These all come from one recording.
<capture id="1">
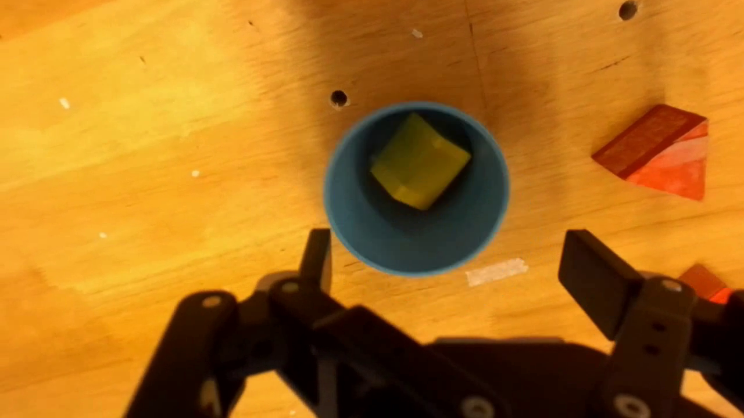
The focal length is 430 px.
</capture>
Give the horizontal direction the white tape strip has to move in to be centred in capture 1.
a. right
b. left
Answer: b. left
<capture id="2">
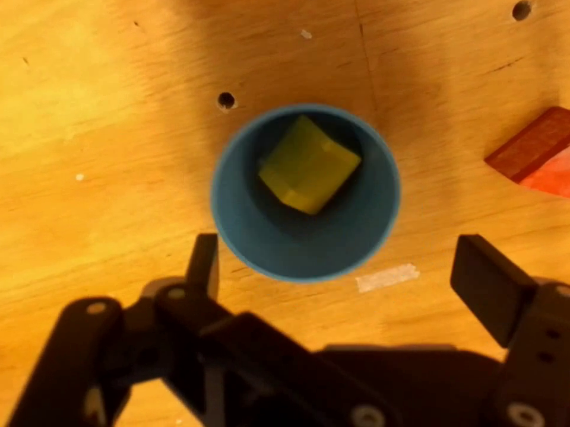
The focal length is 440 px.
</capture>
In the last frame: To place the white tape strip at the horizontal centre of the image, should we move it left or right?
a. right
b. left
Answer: b. left
